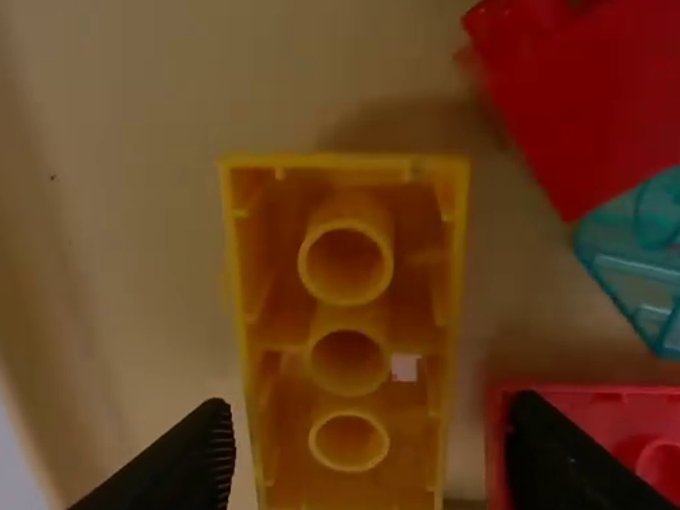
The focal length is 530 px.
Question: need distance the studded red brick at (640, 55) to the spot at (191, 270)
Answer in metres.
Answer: 0.083

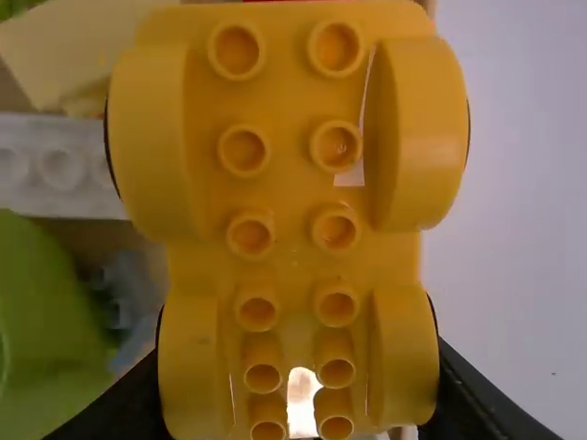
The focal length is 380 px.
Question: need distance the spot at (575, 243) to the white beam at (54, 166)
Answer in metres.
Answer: 0.200

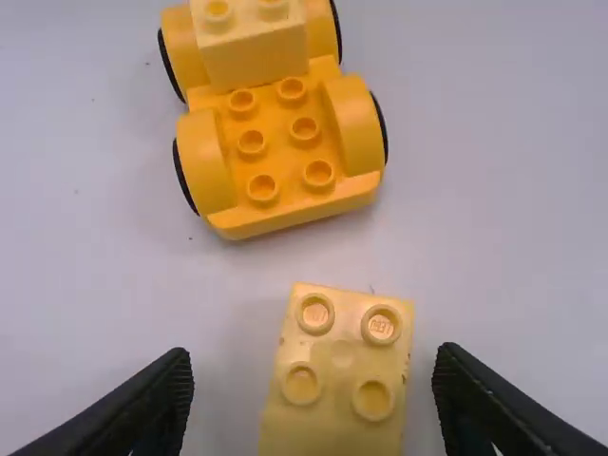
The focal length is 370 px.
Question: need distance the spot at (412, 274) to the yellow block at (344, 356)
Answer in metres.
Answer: 0.039

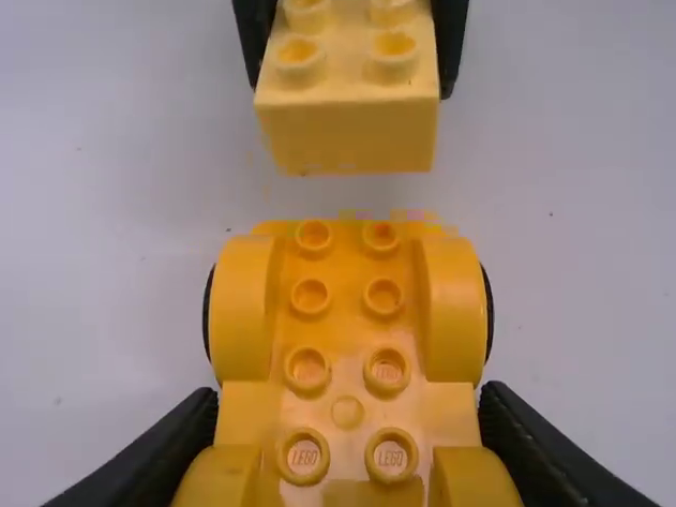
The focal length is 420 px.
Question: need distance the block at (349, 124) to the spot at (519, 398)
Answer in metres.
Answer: 0.062

